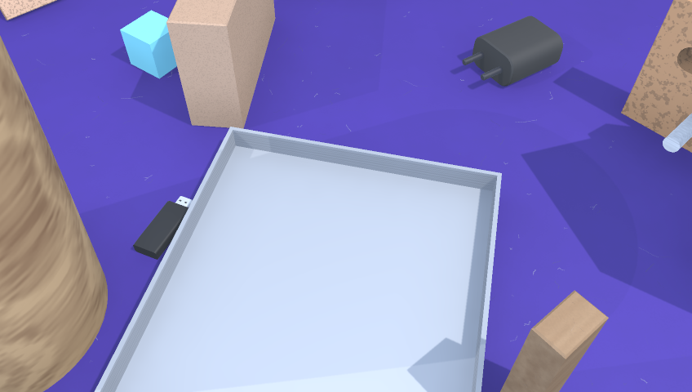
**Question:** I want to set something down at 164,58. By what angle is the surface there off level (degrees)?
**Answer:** ~90°

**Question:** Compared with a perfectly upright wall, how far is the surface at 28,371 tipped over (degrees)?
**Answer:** ~3°

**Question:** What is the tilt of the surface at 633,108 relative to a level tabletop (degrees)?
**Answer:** ~90°

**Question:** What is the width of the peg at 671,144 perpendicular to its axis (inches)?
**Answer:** ~0.4 in

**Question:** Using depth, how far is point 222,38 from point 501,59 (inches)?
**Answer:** ~7.3 in

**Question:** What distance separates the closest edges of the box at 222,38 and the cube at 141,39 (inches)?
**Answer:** ~0.8 in

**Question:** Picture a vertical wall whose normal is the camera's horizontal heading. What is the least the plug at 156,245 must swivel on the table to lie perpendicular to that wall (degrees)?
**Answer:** ~22°

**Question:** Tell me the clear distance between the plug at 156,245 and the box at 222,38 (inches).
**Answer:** ~2.4 in

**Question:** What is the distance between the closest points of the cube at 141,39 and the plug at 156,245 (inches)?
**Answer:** ~4.5 in

